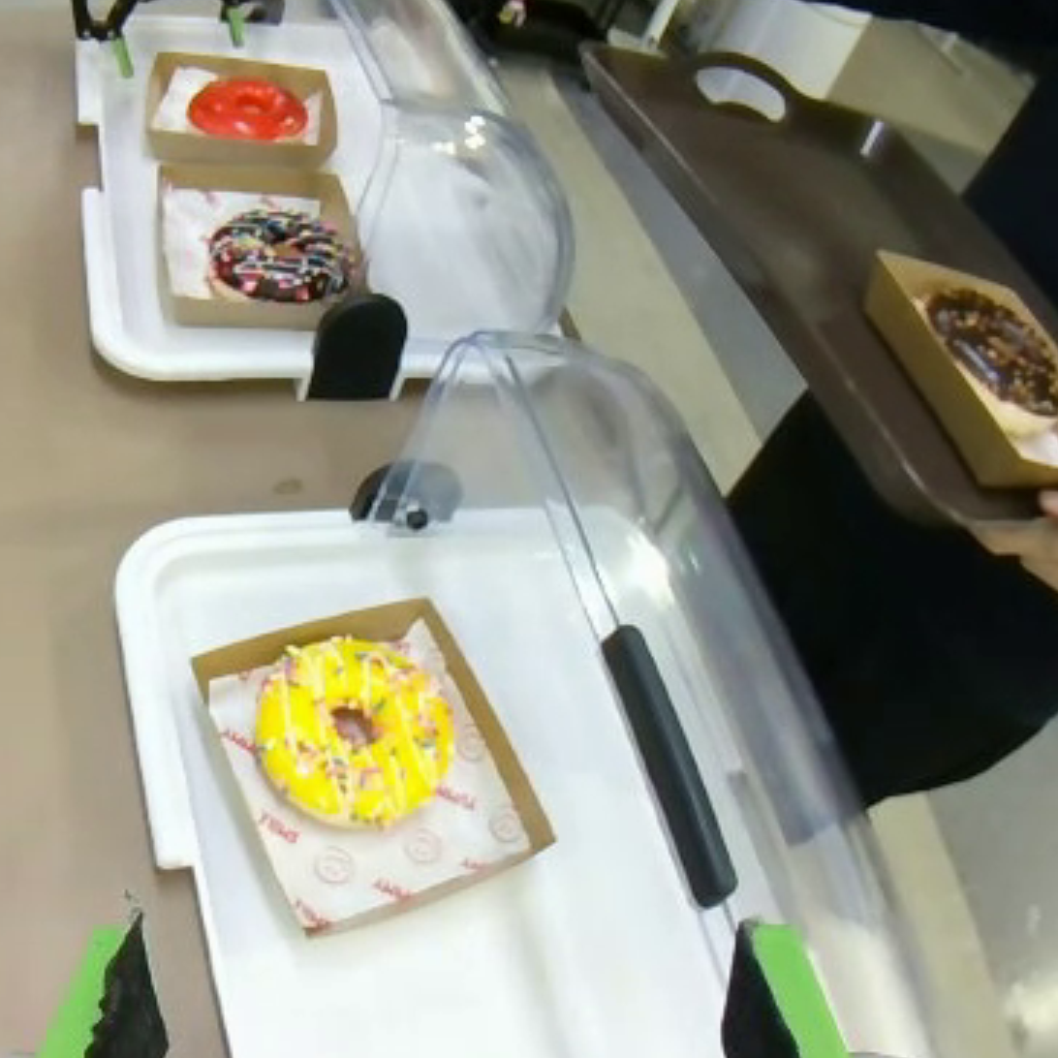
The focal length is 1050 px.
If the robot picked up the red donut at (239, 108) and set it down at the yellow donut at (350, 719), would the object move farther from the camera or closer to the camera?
closer

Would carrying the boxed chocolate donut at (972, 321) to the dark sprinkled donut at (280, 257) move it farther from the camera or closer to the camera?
farther

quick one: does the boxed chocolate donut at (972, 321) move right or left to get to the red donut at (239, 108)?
left

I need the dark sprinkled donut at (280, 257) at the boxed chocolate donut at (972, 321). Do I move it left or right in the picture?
right

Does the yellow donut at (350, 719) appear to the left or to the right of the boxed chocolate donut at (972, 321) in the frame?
left

